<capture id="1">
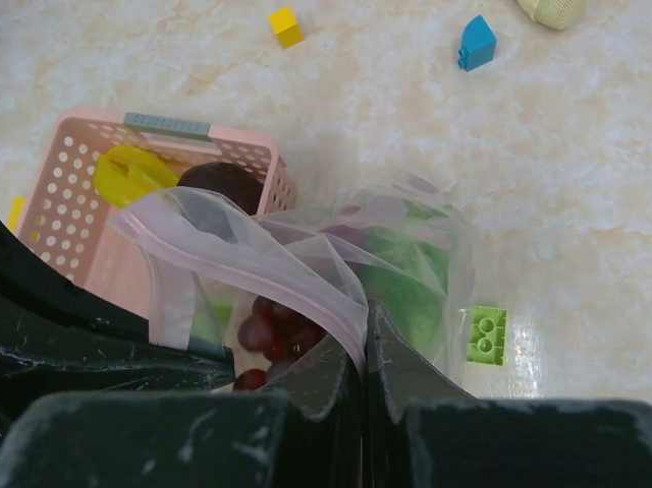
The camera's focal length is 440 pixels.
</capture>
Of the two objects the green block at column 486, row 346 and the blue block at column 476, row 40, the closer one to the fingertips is the green block.
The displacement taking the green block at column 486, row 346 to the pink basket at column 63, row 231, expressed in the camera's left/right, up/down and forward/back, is 14.9 inches to the left, 3.8 inches up and 1.3 inches forward.
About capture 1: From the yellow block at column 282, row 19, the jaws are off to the right as seen in the photo.
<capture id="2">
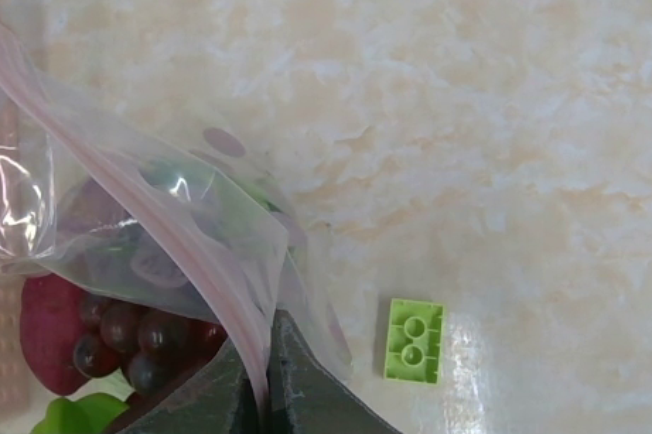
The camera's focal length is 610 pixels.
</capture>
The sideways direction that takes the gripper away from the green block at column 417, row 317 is left.
